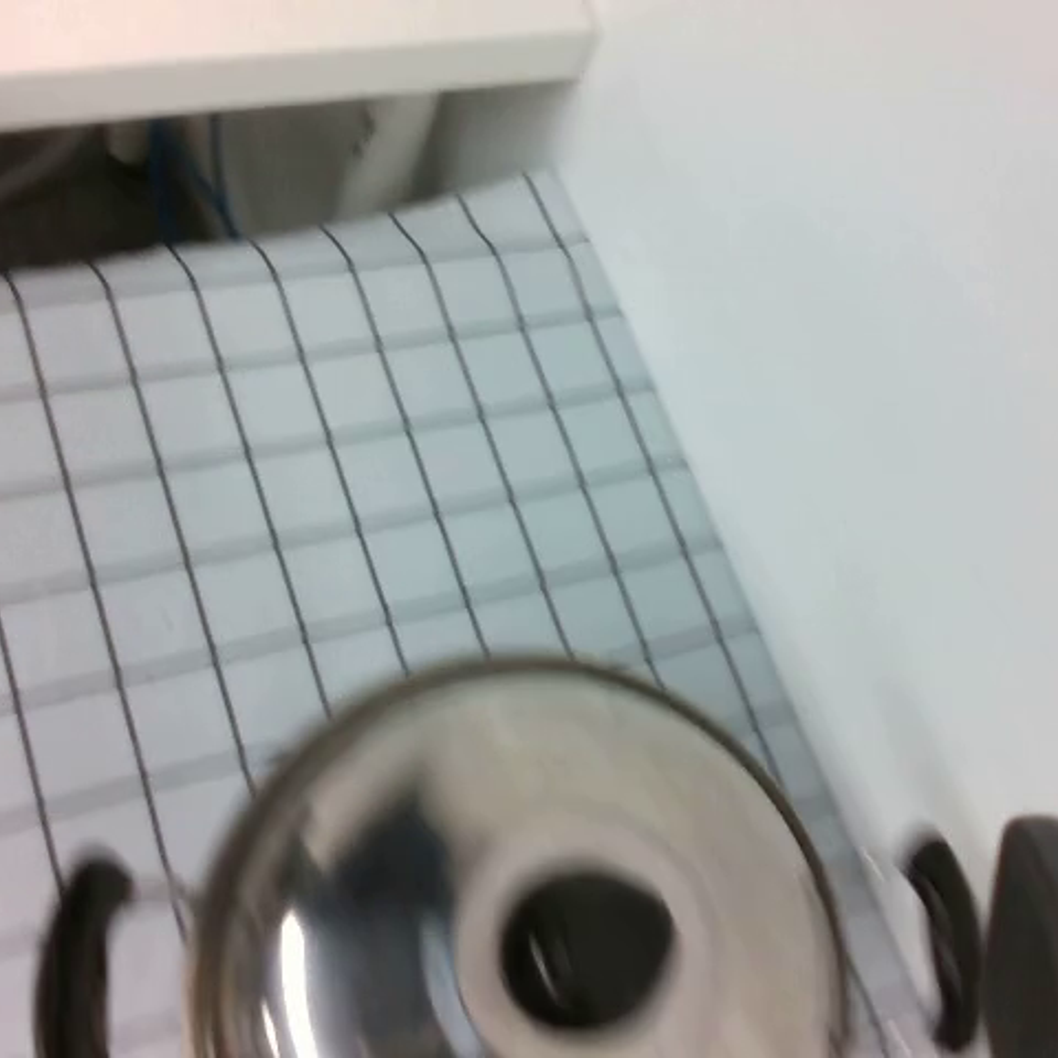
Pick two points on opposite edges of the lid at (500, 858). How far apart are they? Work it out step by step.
True size: about 21.6 cm
Endpoints: (219, 858), (812, 858)
Size in the image = 812 - 219 = 593 px
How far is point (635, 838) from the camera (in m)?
0.45
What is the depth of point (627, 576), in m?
0.67
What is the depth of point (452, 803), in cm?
43.6
